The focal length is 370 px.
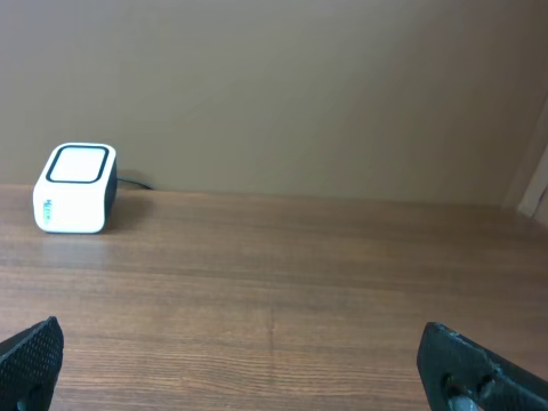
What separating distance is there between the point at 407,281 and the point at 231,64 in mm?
386

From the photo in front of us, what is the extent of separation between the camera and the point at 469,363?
0.078 m

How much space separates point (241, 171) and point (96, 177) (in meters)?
0.238

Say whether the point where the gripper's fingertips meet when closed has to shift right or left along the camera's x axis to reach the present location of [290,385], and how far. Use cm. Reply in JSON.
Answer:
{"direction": "right", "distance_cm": 2.2}

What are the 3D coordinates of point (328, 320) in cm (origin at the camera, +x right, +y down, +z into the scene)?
(5.3, 11.5, 37.6)

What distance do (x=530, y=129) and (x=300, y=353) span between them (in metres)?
0.572

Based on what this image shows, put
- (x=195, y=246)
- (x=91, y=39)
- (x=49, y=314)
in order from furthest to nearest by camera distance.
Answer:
(x=91, y=39) → (x=195, y=246) → (x=49, y=314)

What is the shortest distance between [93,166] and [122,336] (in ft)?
0.851

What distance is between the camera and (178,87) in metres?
0.554

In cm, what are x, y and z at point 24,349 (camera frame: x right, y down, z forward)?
(-5.3, 3.1, 7.4)

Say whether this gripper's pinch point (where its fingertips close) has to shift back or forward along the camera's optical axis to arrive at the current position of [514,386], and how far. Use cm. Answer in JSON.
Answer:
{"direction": "back", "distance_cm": 2.7}

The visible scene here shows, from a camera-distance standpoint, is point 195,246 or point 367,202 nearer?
point 195,246

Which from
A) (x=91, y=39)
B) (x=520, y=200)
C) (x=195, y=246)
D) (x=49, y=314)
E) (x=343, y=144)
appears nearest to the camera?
(x=49, y=314)

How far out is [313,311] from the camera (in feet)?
1.265

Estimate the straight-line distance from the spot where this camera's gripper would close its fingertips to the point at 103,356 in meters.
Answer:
0.263

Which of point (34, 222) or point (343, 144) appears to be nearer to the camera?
point (34, 222)

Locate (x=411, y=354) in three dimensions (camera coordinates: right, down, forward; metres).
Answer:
(0.125, 0.136, 0.349)

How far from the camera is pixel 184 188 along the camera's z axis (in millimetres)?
626

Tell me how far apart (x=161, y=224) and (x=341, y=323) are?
280 millimetres

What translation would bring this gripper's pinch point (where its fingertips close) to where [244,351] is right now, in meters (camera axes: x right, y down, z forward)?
(-0.017, 0.094, 0.232)

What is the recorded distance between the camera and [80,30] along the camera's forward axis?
50.3 cm

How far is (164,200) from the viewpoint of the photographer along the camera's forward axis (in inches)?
22.88

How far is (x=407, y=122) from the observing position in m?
0.621

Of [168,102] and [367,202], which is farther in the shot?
[367,202]

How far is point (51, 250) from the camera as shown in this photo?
425mm

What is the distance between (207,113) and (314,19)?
0.208 m

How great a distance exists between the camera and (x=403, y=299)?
42.1 cm
